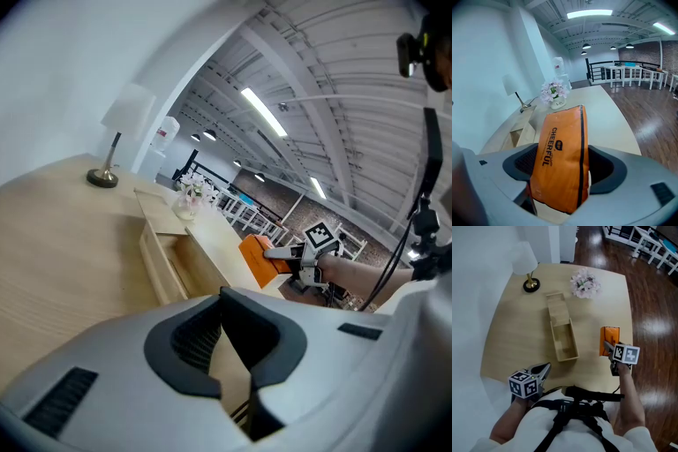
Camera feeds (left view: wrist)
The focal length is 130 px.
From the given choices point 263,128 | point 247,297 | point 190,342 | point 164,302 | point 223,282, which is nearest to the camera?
point 190,342

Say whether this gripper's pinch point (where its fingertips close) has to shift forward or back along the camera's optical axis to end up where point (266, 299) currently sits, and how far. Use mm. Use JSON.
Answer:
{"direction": "back", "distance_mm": 25}

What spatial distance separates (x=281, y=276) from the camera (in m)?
0.326

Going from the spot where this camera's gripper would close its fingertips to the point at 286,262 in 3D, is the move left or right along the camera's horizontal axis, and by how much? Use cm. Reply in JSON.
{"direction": "right", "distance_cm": 16.6}

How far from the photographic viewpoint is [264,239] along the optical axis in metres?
0.412

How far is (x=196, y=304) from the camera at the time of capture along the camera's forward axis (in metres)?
0.084

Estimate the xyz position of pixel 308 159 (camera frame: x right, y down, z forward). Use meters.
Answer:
(2.412, -1.926, 3.310)

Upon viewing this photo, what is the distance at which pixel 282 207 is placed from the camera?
4927 mm

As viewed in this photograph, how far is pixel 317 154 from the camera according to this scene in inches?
111.89

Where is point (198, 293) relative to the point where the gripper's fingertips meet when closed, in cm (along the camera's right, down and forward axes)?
(-6.7, 10.6, 17.8)

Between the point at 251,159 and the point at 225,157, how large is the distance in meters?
1.141

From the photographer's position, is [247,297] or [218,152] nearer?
[247,297]

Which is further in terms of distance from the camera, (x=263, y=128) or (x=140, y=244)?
(x=263, y=128)

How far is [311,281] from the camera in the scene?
0.276 meters

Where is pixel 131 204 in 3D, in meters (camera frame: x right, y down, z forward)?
(-0.343, -0.080, 0.420)

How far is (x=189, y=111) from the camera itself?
4.097 metres

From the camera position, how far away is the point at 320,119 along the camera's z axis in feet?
5.081

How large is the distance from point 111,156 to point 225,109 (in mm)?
4380

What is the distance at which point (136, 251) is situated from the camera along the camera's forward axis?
0.923ft

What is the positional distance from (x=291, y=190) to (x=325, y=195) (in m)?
1.256

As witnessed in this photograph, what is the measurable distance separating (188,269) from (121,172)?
65.2cm

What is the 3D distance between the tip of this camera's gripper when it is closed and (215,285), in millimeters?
189

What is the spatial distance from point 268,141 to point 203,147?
270.6 cm

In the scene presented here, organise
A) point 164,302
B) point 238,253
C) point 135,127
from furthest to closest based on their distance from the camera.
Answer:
point 238,253 > point 135,127 > point 164,302

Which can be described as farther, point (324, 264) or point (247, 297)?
point (324, 264)

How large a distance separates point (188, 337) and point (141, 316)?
3.0 centimetres

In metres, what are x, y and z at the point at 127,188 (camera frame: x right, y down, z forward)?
(-0.429, -0.165, 0.487)
